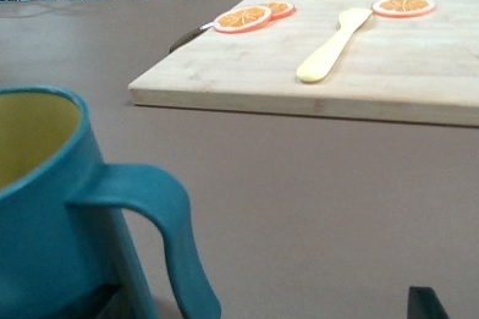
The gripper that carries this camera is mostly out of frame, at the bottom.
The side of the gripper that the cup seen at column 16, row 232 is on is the left.
